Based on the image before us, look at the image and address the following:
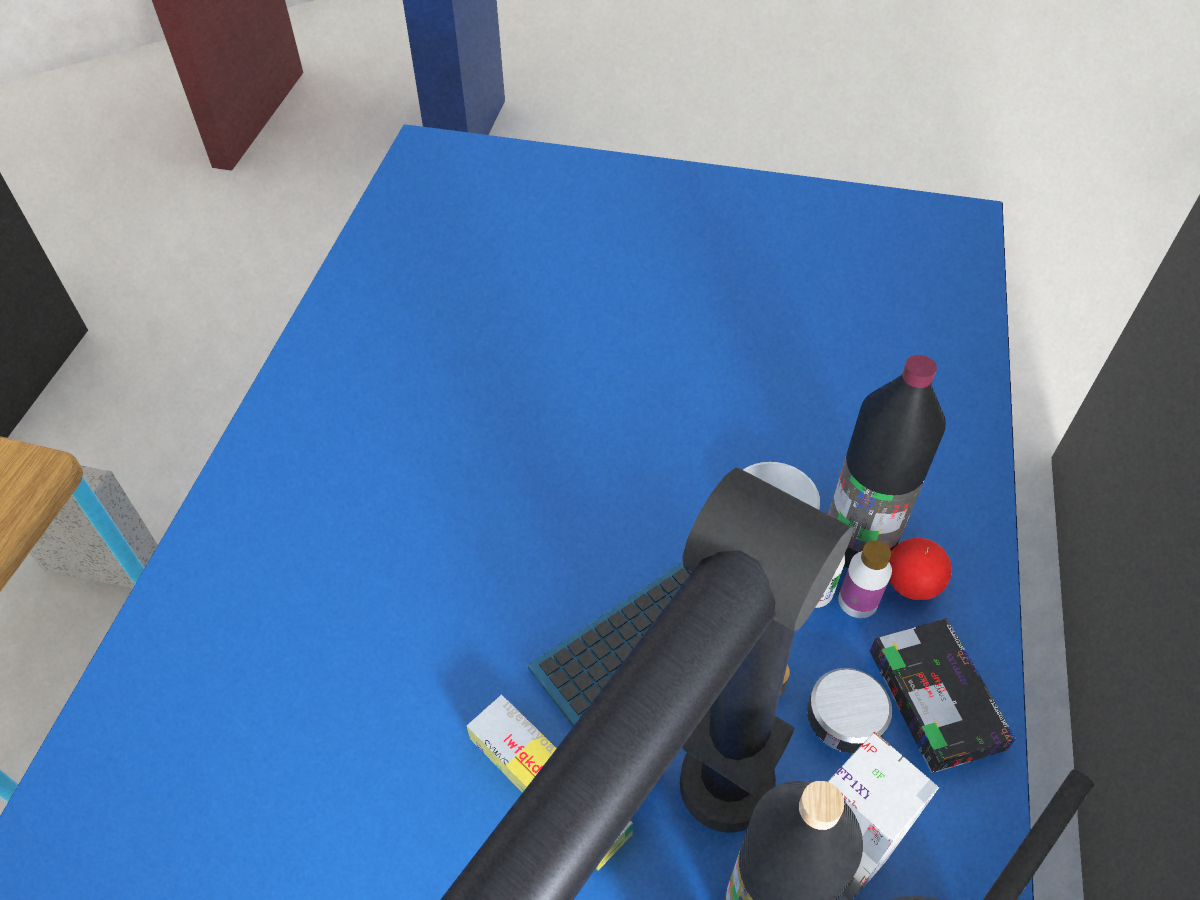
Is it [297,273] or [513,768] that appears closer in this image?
[513,768]

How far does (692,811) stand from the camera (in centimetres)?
101.8

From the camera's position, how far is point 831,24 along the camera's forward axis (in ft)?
10.396

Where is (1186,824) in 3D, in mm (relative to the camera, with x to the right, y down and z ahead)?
(745, 476, 1284)

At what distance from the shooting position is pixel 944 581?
1.145m

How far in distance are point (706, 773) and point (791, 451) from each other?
0.481 meters

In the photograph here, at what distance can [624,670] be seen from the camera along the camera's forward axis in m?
0.572

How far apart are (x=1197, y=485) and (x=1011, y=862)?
2.499 feet

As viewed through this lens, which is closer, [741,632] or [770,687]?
[741,632]

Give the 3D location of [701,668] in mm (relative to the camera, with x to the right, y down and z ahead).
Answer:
(57, 122, 565)

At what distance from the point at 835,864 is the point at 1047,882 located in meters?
1.039

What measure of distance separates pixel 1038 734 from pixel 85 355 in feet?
6.923

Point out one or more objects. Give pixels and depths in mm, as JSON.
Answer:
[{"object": "box", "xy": [941, 695], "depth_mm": 1075}]

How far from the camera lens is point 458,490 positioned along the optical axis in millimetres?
1285

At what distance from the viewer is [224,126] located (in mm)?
2631

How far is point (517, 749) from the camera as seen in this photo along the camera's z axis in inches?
40.76

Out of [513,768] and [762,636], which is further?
[513,768]

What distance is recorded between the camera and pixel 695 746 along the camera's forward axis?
0.933 metres
